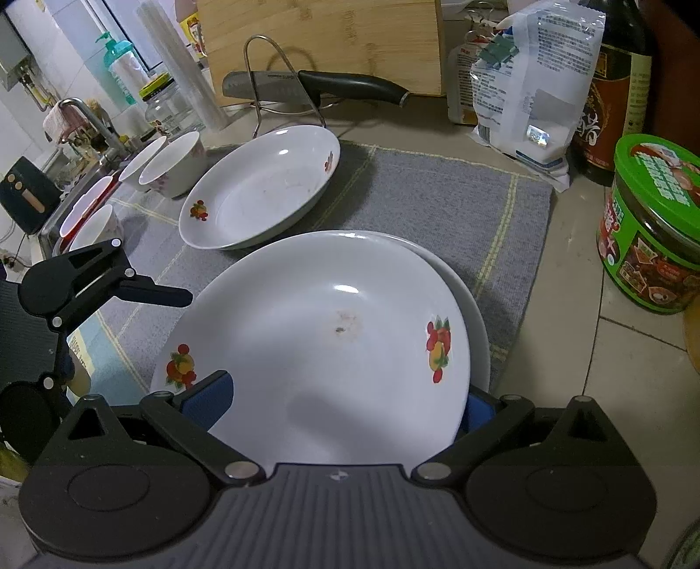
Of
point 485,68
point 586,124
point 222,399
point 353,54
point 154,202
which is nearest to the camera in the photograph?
point 222,399

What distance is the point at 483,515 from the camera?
41mm

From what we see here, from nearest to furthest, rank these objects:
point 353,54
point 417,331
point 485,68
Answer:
point 417,331, point 485,68, point 353,54

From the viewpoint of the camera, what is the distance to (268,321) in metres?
0.192

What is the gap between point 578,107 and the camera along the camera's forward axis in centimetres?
15.5

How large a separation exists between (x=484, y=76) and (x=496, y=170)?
85mm

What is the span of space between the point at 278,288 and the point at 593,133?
0.265 m

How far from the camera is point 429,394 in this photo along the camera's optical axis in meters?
0.125

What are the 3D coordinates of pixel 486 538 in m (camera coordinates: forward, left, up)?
(0.036, -0.023, -0.037)

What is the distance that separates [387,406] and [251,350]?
0.089 metres

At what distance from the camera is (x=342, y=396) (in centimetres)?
15.7

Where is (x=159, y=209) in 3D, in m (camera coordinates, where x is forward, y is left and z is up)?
(0.407, 0.260, 0.130)

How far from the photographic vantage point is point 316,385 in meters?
0.164

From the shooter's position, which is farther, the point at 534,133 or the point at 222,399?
the point at 534,133

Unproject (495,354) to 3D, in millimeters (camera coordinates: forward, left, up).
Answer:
(168, -89, -31)

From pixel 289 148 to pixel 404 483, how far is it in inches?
13.74

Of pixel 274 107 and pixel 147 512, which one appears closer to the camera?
pixel 147 512

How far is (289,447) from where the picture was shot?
0.477 ft

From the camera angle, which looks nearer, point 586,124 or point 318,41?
point 586,124

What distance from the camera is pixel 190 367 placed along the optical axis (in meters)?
0.176

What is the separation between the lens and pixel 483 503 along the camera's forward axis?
1.73 inches

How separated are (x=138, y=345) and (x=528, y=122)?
0.398 meters

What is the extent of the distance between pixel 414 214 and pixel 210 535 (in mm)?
242
